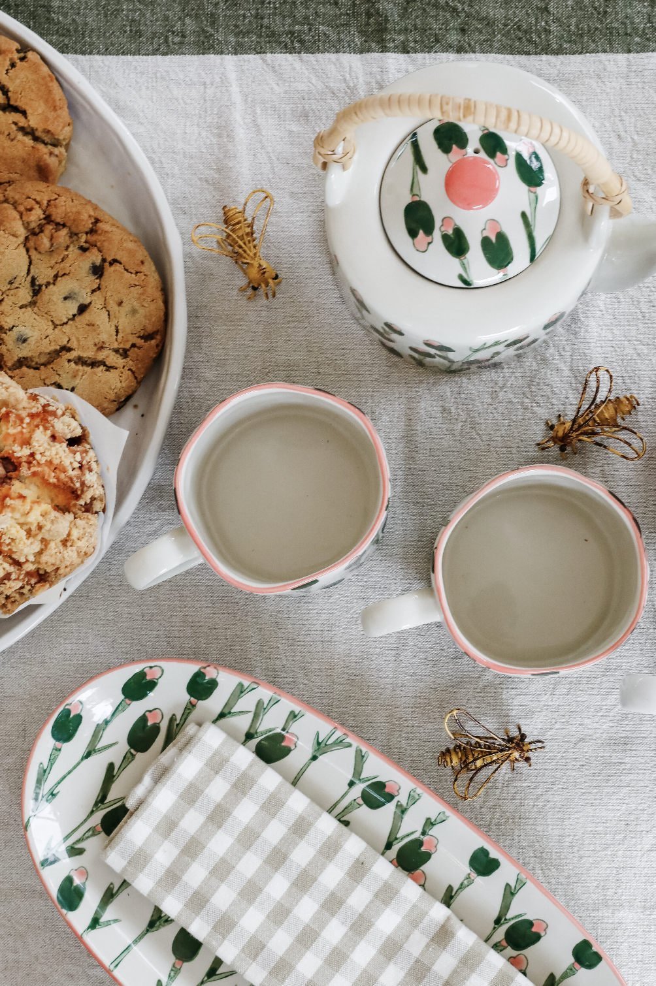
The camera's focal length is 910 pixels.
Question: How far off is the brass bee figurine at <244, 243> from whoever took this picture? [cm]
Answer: 44.8

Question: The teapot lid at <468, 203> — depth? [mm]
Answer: 338

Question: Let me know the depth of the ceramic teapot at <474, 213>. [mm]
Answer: 343

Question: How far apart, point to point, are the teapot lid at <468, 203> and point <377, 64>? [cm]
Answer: 18.0

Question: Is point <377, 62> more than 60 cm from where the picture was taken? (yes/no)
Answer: no

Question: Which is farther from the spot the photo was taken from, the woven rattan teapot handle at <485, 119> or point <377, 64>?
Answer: point <377, 64>

